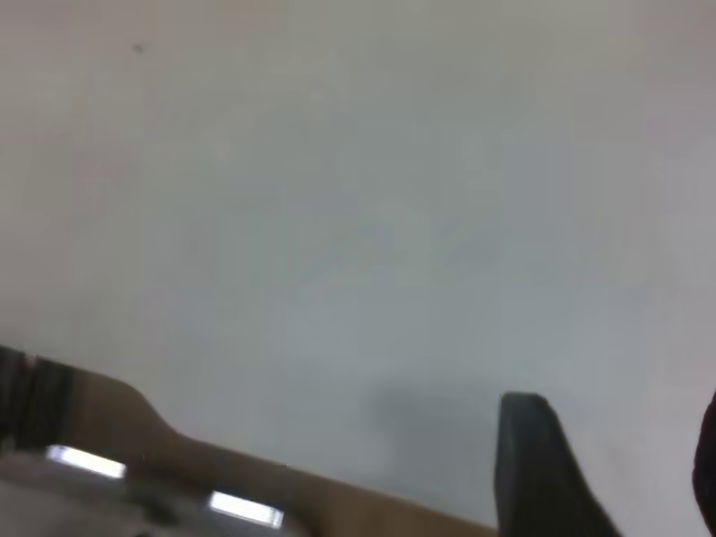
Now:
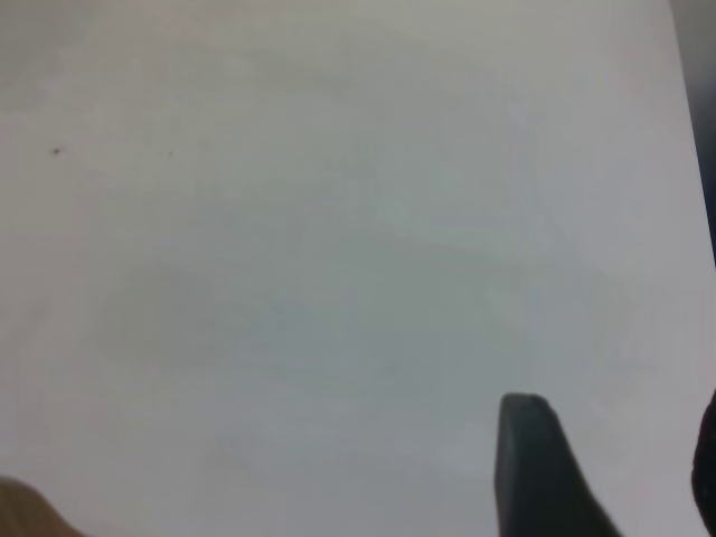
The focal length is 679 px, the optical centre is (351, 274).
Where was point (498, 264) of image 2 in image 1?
[568, 220]
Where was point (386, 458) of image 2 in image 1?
[430, 403]
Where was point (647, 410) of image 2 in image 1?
[679, 383]
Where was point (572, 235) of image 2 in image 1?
[653, 192]
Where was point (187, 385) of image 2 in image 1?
[262, 320]
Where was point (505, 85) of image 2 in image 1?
out of view
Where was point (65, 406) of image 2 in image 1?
[160, 329]
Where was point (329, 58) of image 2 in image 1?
out of view
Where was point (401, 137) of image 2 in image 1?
[492, 57]
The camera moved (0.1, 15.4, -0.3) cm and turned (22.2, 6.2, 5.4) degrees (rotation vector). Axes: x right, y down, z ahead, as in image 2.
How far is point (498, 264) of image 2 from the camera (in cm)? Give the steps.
Same point in image 1: (568, 220)
Lens distortion: small
With the camera's turn undone = (568, 220) rotated by (-22.2, -6.2, -5.4) degrees = (502, 470)
Disparity in y = 470 − 264 = 206 px
Pixels from centre = 470 − 274 = 196 px
Depth = (focal length × move down − pixels from centre × move ahead) ÷ disparity = (679 × 15.4 − 196 × (-0.3)) ÷ 206 = (10456.6 − (-58.8)) ÷ 206 = 10515.4 ÷ 206 = 51.0 cm
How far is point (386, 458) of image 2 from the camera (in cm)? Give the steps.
Same point in image 1: (430, 403)
Lens distortion: small
With the camera's turn undone = (430, 403) rotated by (-22.2, -6.2, -5.4) degrees = (390, 705)
Disparity in y = 705 − 458 = 247 px
Pixels from centre = 705 − 274 = 431 px
Depth = (focal length × move down − pixels from centre × move ahead) ÷ disparity = (679 × 15.4 − 431 × (-0.3)) ÷ 247 = (10456.6 − (-129.3)) ÷ 247 = 10585.9 ÷ 247 = 42.9 cm
